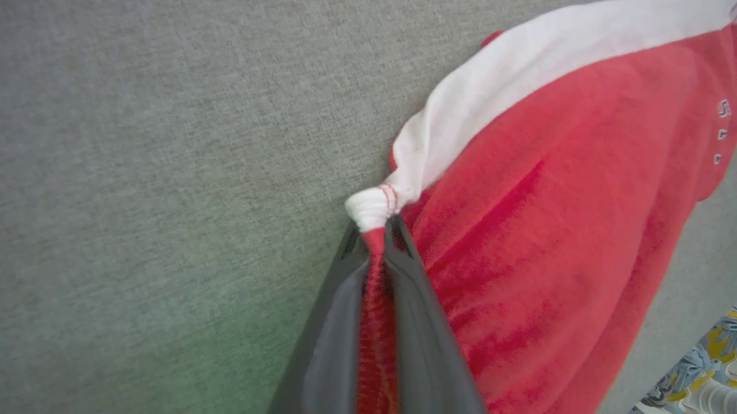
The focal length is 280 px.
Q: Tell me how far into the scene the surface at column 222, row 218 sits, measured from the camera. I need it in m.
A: About 0.091 metres
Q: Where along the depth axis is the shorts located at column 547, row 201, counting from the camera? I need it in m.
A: About 0.116 metres
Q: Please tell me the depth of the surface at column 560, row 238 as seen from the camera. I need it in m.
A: About 0.115 metres
